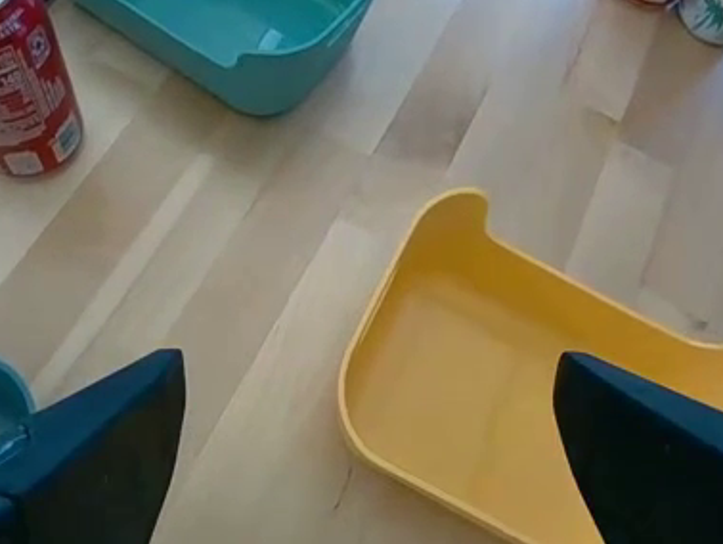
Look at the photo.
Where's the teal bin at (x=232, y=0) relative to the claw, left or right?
Left
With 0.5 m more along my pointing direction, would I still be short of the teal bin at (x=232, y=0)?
No
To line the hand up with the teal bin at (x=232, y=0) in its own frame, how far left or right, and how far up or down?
0.055 m to the left / 0.088 m up
